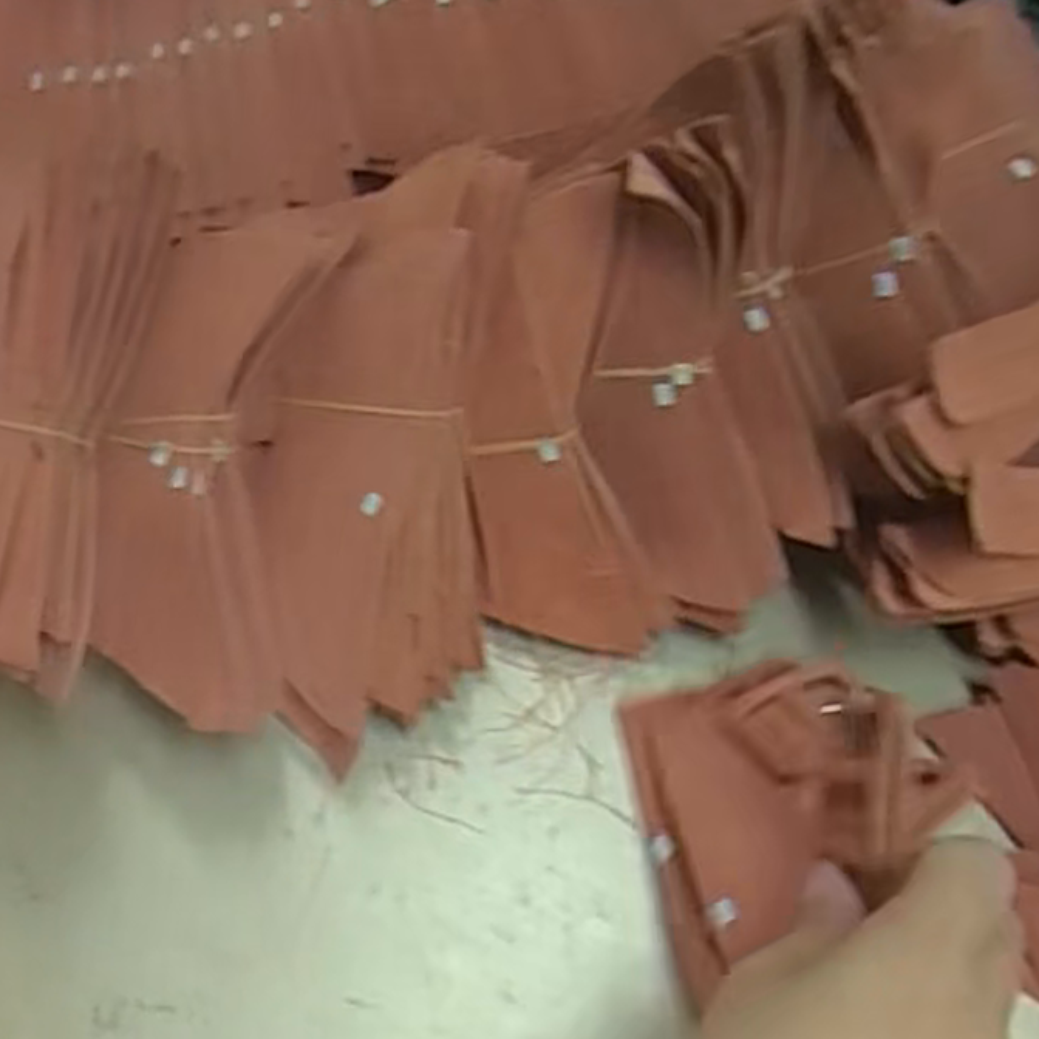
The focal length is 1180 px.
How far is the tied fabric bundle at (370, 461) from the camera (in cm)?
43.2
